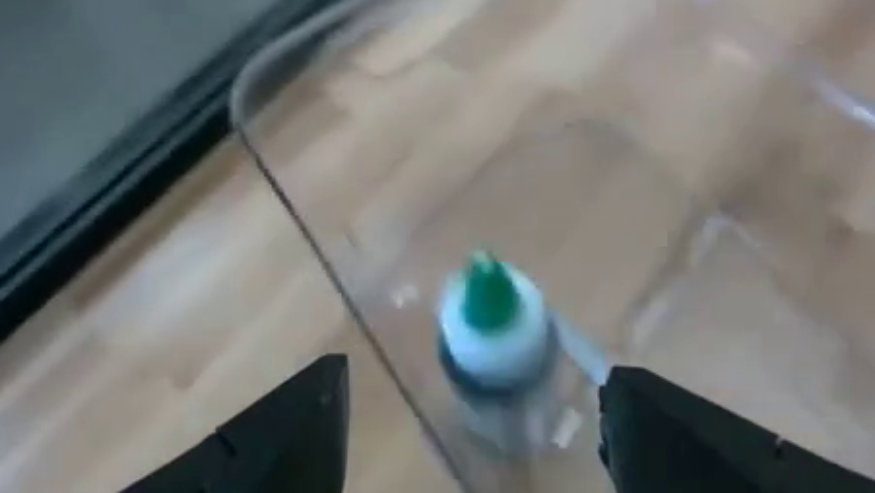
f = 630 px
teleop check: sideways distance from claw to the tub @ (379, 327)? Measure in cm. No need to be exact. 3 left
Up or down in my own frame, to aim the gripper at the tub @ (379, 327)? down
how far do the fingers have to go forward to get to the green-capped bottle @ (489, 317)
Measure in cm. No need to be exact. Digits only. 5
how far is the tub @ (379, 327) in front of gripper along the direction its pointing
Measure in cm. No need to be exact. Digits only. 16
